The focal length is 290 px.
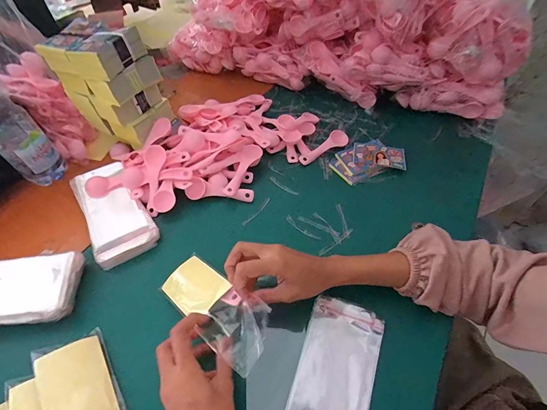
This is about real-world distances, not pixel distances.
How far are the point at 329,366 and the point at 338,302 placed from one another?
0.235ft

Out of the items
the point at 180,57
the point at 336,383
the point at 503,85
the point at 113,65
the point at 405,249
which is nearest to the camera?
the point at 336,383

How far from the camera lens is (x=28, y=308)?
34.0cm

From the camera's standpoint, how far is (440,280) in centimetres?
32.5

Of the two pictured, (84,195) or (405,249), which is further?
(84,195)

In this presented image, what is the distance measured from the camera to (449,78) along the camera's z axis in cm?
52.0

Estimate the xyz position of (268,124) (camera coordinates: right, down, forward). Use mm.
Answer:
(-11, -166, 599)

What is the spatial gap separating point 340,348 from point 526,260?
21.9 cm

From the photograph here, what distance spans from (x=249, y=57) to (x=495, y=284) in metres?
0.641

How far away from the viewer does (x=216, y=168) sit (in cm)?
49.2

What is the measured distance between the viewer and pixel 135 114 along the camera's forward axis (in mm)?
488

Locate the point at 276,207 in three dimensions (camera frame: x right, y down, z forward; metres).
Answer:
(0.005, 0.004, 0.469)

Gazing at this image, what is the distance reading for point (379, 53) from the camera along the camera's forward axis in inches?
20.96

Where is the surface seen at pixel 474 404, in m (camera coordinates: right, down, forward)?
(0.276, 0.274, 0.399)

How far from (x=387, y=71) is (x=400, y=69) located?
23 millimetres

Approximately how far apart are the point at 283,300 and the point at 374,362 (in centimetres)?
12.3

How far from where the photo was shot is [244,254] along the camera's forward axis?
1.117 ft

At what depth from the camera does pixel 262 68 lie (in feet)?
2.232

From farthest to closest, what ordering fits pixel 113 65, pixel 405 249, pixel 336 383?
pixel 113 65 > pixel 405 249 > pixel 336 383

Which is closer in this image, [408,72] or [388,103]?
[408,72]

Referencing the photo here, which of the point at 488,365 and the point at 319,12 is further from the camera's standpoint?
the point at 319,12

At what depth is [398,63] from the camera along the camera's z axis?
0.540 meters

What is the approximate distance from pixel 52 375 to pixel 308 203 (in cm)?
38.4
